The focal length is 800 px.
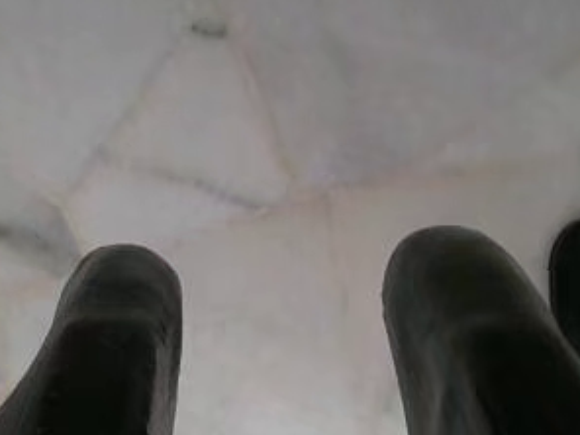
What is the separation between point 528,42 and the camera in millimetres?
640

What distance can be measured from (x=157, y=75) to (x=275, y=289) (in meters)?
0.208

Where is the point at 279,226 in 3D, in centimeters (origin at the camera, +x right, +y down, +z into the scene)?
(-1.1, 0.8, 66.7)

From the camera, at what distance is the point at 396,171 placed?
0.654m

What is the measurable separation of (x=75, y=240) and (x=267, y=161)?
185 mm

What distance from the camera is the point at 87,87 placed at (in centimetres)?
68.3

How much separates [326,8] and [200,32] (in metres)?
0.106

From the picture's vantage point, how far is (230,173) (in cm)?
67.1

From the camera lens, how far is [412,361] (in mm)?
92

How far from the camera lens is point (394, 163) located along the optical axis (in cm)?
65.4

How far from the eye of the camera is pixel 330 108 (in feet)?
2.158

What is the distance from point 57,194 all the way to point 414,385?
0.640 m

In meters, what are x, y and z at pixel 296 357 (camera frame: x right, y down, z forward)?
(0.004, 0.118, 0.669)

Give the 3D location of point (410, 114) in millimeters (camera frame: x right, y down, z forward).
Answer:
(95, -83, 651)

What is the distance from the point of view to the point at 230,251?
67.4 cm

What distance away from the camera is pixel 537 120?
0.641 metres

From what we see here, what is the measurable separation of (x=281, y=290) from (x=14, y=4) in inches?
13.59

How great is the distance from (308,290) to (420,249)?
568 mm
